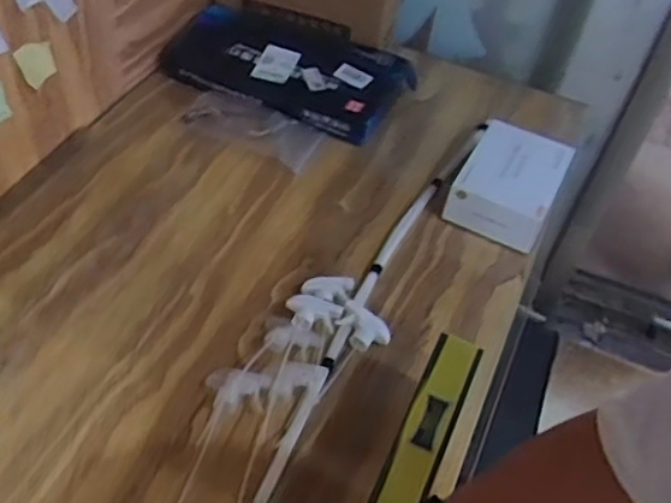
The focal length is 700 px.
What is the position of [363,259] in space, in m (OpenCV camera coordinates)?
(0.049, 0.014, 1.233)

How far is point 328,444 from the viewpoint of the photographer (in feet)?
3.225

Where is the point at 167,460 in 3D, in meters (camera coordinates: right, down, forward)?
(-0.231, 0.287, 0.969)

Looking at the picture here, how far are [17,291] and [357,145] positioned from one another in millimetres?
676

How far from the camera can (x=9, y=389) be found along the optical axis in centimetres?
114.8

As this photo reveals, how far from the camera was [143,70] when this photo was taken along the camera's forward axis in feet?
4.871

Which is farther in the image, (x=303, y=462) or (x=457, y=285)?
(x=457, y=285)

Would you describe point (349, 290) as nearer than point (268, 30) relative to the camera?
Yes

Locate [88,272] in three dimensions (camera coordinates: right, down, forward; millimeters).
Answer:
(-448, 38, 1278)

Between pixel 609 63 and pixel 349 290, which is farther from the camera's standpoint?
pixel 609 63

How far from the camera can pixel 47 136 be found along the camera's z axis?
1.283 m

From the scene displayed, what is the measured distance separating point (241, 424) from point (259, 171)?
537 mm

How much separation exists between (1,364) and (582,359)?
1.571m

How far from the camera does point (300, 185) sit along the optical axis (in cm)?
132.3

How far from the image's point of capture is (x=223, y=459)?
940 millimetres

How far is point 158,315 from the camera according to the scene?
3.567 feet

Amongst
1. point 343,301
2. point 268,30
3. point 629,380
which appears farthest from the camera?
point 629,380

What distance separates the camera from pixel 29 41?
3.784 feet

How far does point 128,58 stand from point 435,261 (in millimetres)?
754

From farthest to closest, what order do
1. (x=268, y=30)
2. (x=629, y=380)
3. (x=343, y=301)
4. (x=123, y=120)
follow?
(x=629, y=380), (x=268, y=30), (x=123, y=120), (x=343, y=301)

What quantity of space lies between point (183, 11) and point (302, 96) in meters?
0.331

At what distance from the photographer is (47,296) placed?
4.006ft

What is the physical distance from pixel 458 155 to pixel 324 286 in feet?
1.616
